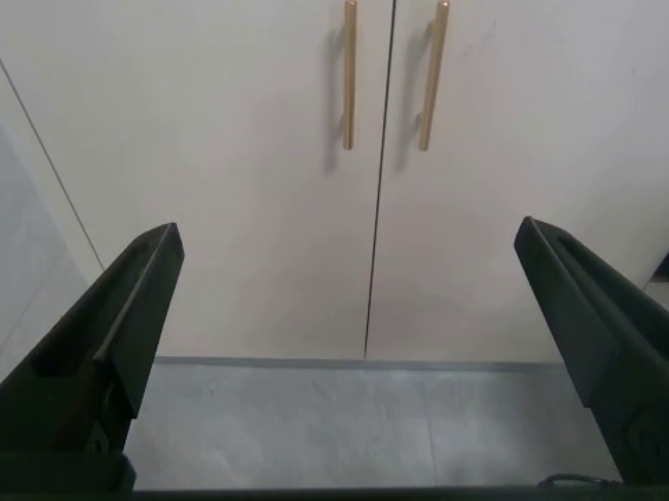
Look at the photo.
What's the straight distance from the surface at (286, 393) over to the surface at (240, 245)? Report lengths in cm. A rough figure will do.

~36 centimeters

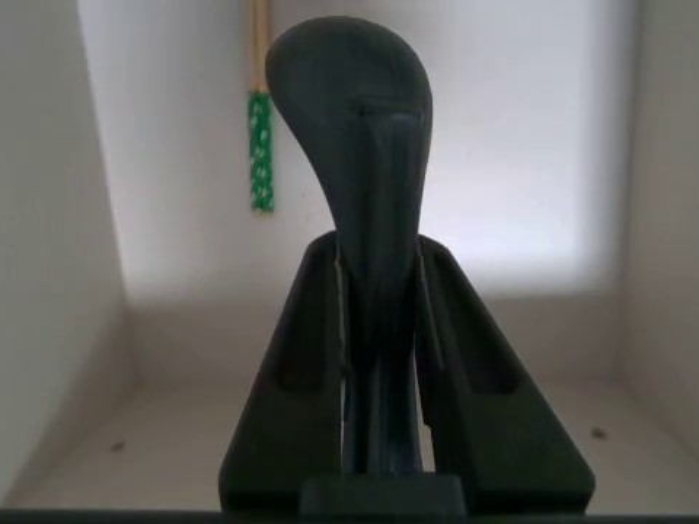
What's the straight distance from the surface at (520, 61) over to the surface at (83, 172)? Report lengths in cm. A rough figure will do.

~26 centimeters

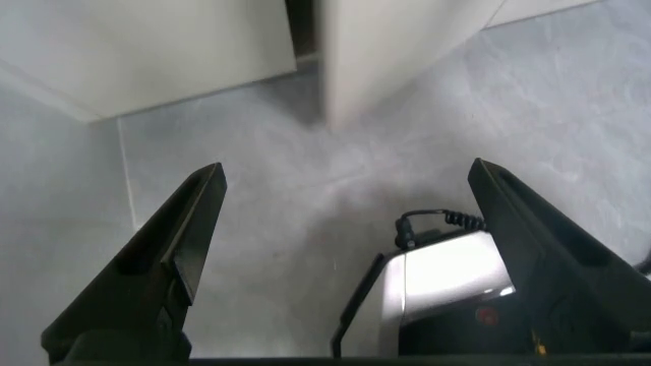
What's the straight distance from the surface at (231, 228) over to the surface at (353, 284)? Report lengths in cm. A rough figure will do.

~28 centimeters

